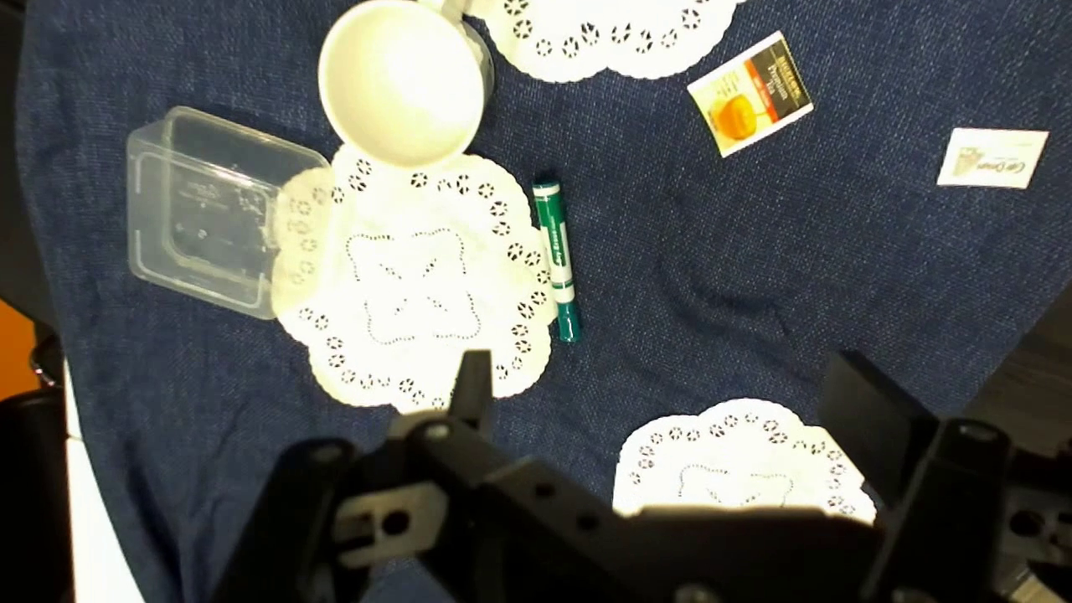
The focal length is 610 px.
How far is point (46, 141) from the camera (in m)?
0.48
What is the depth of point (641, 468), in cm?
55.6
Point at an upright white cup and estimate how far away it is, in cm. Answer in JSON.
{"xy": [404, 85], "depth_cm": 35.2}
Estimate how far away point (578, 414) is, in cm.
54.2
